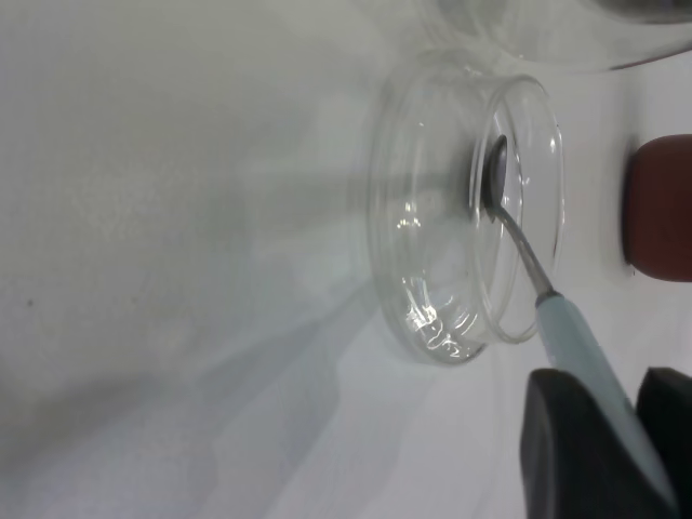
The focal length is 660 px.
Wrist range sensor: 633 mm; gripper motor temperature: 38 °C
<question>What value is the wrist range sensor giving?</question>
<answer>The wrist range sensor reads 633 mm.</answer>
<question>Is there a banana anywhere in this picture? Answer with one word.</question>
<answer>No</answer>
<question>Depth of the point located at (x=433, y=324) from the viewer (metres)? Digits only.</question>
<answer>0.199</answer>
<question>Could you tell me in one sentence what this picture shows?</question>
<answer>A dark gripper holds a spoon with a pale blue-grey handle, its metal tip at a small clear container on a pale surface, with another clear object and a reddish-brown object nearby.</answer>
<question>which one closer to camera, pixel (x=269, y=322) or pixel (x=583, y=134)?</question>
<answer>pixel (x=269, y=322)</answer>
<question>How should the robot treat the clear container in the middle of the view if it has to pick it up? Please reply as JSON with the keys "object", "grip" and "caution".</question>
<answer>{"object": "clear container", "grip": "gentle, even pressure on the outside of the wall", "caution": "it may be breakable, so move the spoon out first and avoid knocking the rim"}</answer>
<question>For this image, determine the depth of pixel (x=341, y=353). Answer in metres. Digits only.</question>
<answer>0.158</answer>
<question>I'd like the distance from the camera to pixel (x=438, y=49). Answer in metres. Digits only.</question>
<answer>0.191</answer>
